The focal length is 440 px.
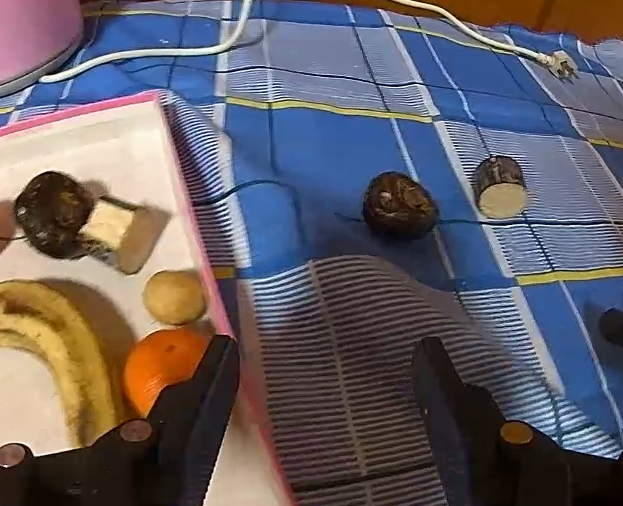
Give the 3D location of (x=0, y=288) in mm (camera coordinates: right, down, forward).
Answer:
(-145, 18, 169)

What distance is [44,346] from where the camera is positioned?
155 millimetres

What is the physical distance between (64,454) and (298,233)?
15.5cm

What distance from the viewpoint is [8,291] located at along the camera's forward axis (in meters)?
0.167

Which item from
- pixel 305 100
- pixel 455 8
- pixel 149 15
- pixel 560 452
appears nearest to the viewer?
pixel 560 452

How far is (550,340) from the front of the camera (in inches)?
8.77

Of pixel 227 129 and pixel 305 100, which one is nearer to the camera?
pixel 227 129

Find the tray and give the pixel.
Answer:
[177, 153]

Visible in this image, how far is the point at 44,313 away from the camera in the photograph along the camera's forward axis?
6.34 inches

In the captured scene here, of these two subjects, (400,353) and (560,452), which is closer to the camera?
(560,452)

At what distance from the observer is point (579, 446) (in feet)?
0.522

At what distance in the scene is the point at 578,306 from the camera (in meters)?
0.241

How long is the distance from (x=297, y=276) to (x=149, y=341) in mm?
80

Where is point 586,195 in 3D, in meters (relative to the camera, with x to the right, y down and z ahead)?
(0.228, -0.046, 0.314)

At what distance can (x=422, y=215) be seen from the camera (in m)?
0.244

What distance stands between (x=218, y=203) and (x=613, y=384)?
25.3 cm

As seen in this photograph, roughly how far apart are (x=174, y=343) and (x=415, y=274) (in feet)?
0.453

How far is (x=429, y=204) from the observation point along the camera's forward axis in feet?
0.816
